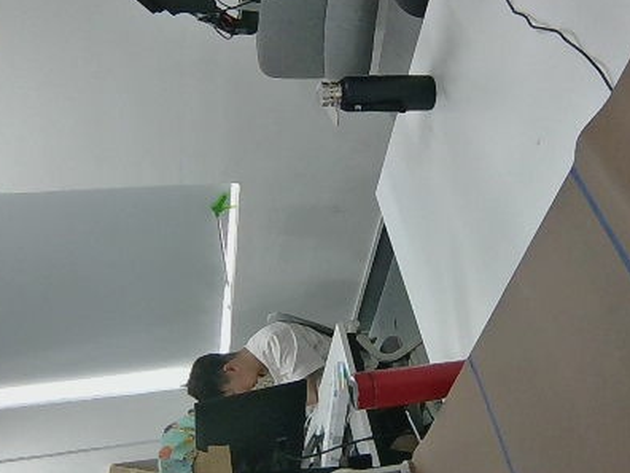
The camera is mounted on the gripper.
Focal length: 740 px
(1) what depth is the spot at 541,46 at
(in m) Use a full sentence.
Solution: The depth of the spot at 541,46 is 1.023 m.
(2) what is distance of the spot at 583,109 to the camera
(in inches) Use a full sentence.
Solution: The estimated depth of the spot at 583,109 from the camera is 37.0 in.
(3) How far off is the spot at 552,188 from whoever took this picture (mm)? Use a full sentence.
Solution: The spot at 552,188 sits 1022 mm from the camera.
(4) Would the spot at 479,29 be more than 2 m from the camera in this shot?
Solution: no
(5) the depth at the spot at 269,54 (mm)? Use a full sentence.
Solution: From the viewpoint of this photo, the spot at 269,54 is 2608 mm away.
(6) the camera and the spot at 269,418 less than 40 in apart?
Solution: no
